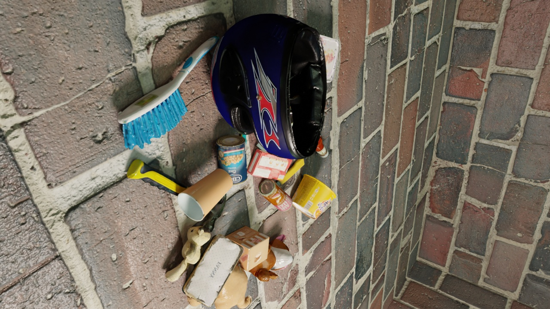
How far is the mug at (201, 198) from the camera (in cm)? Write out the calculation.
Edge pixels: (183, 211), (232, 179)
Physical size parallel to the image plane ≈ 13.7 cm
Apparent size = √((232 - 183)² + (211 - 179)²) = 59 px
Focal length ≈ 390 px
Depth = focal length × physical size / apparent size = 390 × 13.7 / 59 = 90.6 cm
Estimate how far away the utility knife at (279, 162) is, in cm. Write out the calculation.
Edge pixels: (256, 144), (287, 163)
Physical size parallel to the image plane ≈ 11.2 cm
Apparent size = √((287 - 256)² + (163 - 144)²) = 36 px
Depth = focal length × physical size / apparent size = 390 × 11.2 / 36 = 121.3 cm
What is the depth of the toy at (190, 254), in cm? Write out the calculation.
Edge pixels: (201, 226), (172, 281)
Physical size parallel to the image plane ≈ 15.5 cm
Apparent size = √((201 - 172)² + (281 - 226)²) = 62 px
Depth = focal length × physical size / apparent size = 390 × 15.5 / 62 = 97.5 cm
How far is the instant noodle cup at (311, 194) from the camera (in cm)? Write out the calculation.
Edge pixels: (298, 184), (328, 207)
Physical size parallel to the image plane ≈ 12.9 cm
Apparent size = √((328 - 298)² + (207 - 184)²) = 38 px
Depth = focal length × physical size / apparent size = 390 × 12.9 / 38 = 132.4 cm
